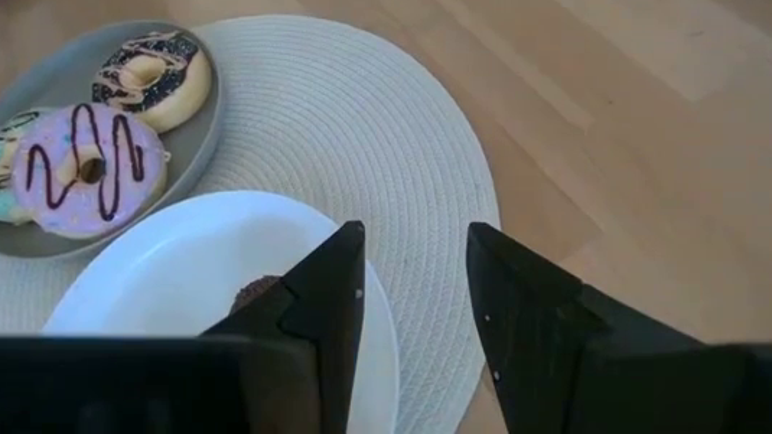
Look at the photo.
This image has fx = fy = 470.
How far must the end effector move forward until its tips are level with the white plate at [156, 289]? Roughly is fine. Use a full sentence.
Counting only the direction the gripper points, the white plate at [156, 289] is ahead of the jaw tips by 13 cm.
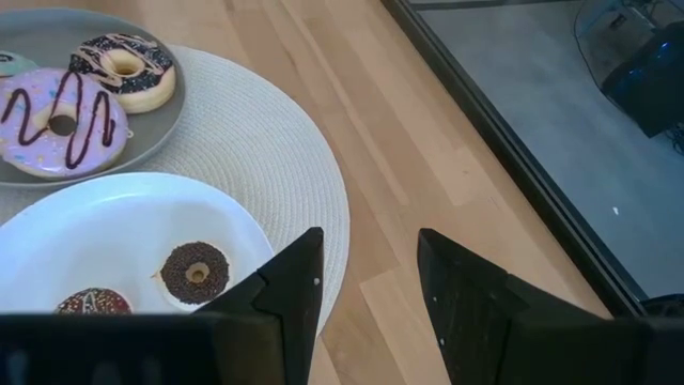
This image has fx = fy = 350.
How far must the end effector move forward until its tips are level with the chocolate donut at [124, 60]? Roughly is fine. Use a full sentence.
Counting only the direction the gripper points, the chocolate donut at [124, 60] is ahead of the jaw tips by 23 cm.
